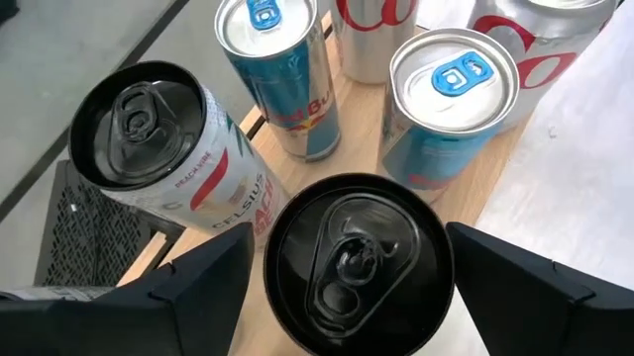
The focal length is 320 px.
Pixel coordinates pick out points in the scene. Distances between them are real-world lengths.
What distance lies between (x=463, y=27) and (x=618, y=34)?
147 mm

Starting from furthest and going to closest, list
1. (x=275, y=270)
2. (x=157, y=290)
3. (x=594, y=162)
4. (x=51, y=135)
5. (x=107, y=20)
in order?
(x=107, y=20) > (x=51, y=135) > (x=594, y=162) > (x=275, y=270) > (x=157, y=290)

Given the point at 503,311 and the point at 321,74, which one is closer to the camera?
the point at 503,311

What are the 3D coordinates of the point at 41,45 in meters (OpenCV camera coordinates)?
(-1.512, -0.734, 1.720)

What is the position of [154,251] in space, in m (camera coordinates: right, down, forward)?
(-0.152, 0.064, 0.292)

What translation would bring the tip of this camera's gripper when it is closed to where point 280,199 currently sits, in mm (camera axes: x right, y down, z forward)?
(-35, -8, 97)

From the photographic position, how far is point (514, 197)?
27.9 centimetres

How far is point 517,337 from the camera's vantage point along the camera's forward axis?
73mm

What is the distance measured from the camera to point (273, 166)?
27.3 cm

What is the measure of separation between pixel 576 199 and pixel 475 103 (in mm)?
219

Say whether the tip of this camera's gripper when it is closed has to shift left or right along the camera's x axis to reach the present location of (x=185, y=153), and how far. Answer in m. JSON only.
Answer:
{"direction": "left", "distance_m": 0.057}

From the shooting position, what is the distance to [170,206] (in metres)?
0.12

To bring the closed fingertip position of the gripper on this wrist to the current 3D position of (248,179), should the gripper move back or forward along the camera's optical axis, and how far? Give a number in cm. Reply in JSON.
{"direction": "forward", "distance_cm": 4.2}

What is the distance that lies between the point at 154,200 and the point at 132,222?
0.56 meters

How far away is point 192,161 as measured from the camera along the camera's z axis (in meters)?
0.11

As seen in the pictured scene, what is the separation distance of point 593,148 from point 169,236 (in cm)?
38.6

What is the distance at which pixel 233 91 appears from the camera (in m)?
1.39

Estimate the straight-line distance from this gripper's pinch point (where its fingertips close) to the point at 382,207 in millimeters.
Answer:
15

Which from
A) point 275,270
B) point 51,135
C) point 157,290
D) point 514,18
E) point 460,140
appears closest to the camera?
point 157,290

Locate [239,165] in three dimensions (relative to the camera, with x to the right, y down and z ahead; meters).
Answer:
(-0.035, -0.007, 0.140)

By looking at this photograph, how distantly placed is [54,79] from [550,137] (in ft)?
6.91

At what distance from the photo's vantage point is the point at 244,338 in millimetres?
223

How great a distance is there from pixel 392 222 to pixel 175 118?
8.6 centimetres

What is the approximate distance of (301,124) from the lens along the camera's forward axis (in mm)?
206

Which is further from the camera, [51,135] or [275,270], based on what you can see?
[51,135]

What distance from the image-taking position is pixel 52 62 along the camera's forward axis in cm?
166.5

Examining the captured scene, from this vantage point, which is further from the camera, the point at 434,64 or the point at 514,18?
the point at 514,18
